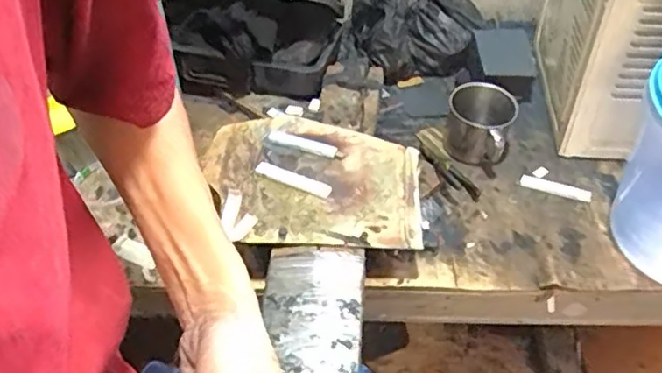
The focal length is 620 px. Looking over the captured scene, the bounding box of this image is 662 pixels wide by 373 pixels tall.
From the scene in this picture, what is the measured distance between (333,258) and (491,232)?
0.673 feet

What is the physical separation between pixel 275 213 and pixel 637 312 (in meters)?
0.42

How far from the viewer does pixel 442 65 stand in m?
0.87

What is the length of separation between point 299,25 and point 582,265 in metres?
0.47

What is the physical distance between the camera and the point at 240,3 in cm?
81.0

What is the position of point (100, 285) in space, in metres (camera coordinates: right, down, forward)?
(-0.161, 0.069, 0.430)

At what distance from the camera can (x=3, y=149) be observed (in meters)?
0.27

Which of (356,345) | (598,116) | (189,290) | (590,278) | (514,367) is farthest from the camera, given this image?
(514,367)

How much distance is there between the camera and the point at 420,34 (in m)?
0.88

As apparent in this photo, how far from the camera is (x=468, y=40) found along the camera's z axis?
2.889 ft

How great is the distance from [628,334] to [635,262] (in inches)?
33.43

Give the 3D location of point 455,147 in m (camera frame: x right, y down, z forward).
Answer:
(0.162, -0.051, 0.799)

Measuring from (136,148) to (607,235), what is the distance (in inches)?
20.81

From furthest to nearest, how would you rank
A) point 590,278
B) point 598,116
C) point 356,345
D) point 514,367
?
point 514,367, point 598,116, point 590,278, point 356,345

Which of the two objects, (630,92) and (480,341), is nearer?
(630,92)

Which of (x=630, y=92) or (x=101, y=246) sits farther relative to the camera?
(x=630, y=92)

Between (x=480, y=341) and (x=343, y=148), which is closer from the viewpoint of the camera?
(x=343, y=148)

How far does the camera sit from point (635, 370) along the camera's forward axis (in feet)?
4.68

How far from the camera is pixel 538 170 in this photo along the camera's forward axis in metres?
0.77

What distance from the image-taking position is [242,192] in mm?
677

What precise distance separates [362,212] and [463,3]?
41.6 centimetres

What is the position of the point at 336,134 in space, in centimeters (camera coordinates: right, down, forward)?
(0.7, -6.2, 73.5)

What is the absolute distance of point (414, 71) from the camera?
2.963 ft
